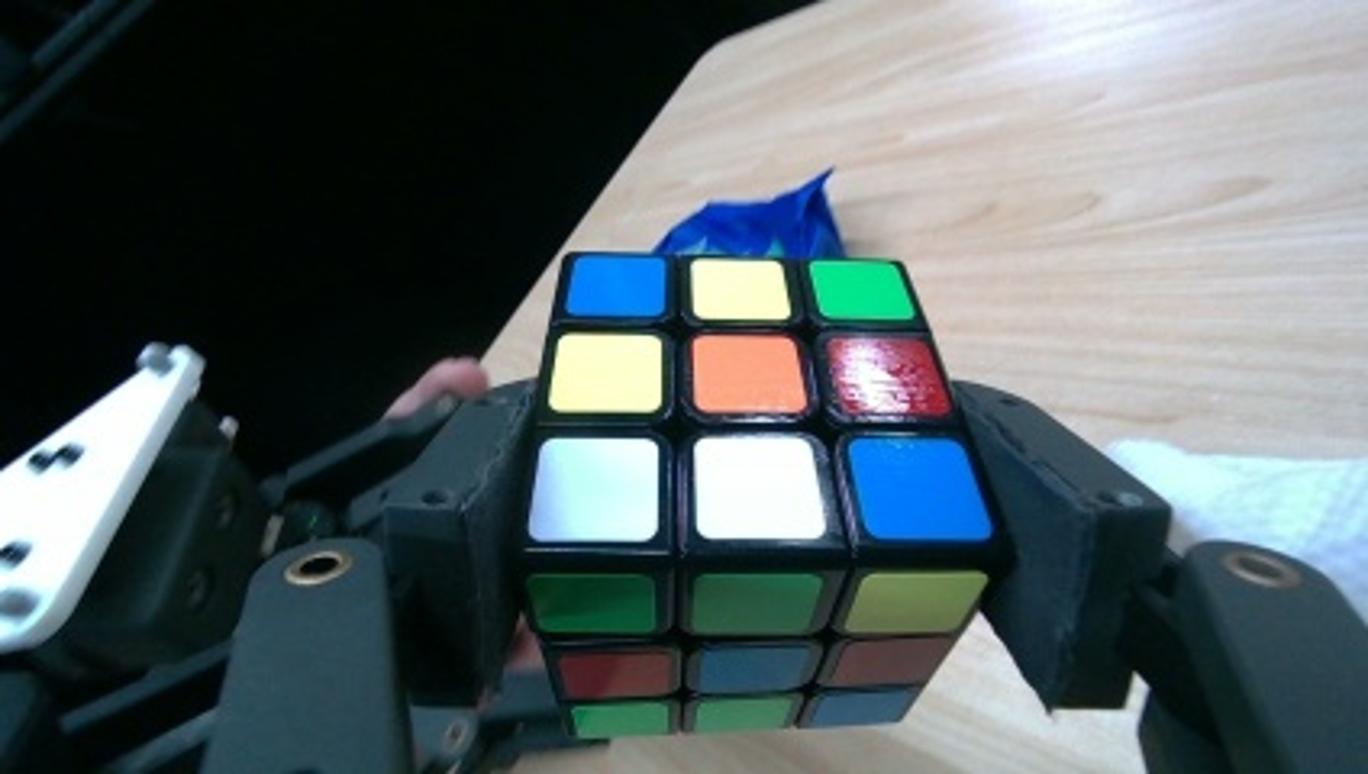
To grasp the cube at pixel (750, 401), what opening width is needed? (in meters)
0.056

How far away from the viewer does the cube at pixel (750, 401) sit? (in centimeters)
9.3

